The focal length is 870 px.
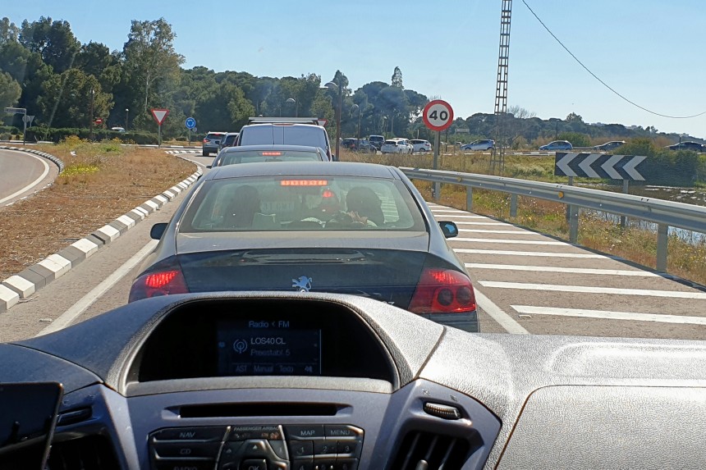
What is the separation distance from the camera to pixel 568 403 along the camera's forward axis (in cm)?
221

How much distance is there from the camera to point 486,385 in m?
2.25

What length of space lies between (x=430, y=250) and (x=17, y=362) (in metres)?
2.53

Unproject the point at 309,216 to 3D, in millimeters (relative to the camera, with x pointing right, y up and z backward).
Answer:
(-257, 108, -5215)

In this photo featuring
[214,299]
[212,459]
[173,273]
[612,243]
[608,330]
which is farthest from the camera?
[612,243]

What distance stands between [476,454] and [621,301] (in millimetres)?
7694

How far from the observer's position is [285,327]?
2650mm

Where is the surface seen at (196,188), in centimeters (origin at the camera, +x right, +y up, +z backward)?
(-99, 30, -555)

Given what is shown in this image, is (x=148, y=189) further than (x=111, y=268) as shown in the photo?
Yes

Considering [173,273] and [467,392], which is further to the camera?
[173,273]

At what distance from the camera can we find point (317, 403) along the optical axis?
2066 mm

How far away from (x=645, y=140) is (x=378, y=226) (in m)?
30.7

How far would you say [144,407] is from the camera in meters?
2.07

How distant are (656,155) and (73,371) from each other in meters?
26.2

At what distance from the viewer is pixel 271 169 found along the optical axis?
582cm

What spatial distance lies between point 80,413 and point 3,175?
3422 cm

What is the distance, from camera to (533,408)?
86.3 inches

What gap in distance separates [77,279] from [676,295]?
6.79m

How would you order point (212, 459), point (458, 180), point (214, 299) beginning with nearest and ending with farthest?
point (212, 459) → point (214, 299) → point (458, 180)

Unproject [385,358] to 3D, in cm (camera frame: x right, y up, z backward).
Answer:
(9, -33, -230)

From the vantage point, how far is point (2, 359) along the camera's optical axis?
91.7 inches

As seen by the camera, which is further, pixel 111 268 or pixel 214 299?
pixel 111 268

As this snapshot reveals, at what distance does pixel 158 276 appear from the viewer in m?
4.35
